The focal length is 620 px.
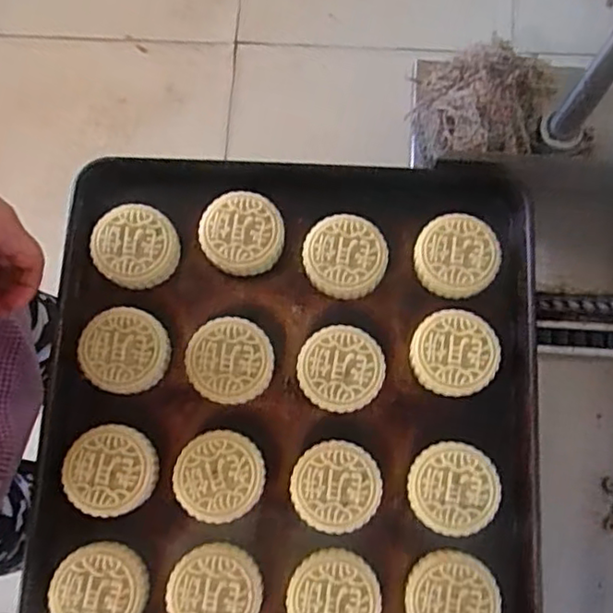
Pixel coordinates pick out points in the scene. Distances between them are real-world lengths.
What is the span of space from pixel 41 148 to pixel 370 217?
3.593ft

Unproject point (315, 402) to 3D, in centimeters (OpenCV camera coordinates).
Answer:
(0.7, 8.0, 50.9)

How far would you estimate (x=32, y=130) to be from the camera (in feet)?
4.61

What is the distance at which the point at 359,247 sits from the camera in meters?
0.53

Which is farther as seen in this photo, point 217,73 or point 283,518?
point 217,73

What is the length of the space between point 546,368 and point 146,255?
0.36 metres

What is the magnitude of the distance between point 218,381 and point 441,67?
36.1 cm

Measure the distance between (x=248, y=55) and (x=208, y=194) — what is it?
37.04 inches

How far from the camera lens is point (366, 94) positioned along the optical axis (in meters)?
1.32

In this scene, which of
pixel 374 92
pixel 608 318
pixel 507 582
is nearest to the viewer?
pixel 507 582

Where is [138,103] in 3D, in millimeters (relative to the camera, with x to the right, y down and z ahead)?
(-362, -435, 1378)

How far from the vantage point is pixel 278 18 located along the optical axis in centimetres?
141.2

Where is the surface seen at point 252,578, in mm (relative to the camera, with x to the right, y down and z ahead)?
(-42, 212, 476)

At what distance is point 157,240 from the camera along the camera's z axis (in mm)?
540

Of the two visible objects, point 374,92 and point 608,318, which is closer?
point 608,318

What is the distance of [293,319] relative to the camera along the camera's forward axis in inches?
21.38

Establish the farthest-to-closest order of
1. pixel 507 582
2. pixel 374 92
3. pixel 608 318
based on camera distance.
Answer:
pixel 374 92 → pixel 608 318 → pixel 507 582

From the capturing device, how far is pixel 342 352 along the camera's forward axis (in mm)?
510

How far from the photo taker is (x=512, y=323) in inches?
20.36

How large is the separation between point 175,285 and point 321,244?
5.33 inches

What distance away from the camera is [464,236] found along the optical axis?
527 millimetres

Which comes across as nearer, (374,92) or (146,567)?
(146,567)

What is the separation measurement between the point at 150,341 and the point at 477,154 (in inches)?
12.78
